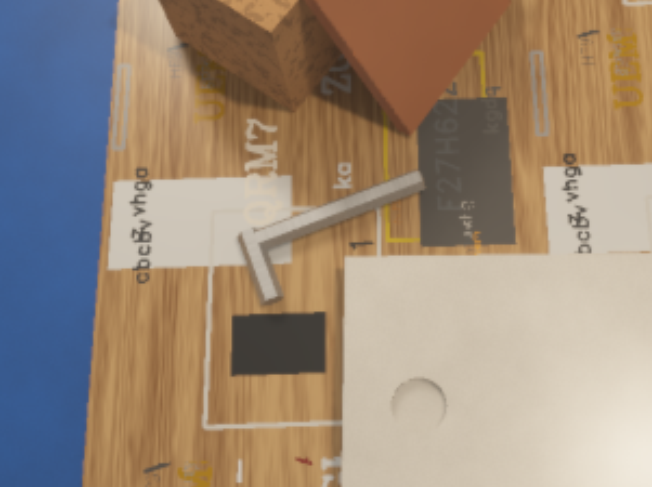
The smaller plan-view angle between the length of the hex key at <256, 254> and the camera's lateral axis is 20°.
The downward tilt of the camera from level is 72°.
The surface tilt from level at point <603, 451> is 0°.
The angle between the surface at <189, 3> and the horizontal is 90°.
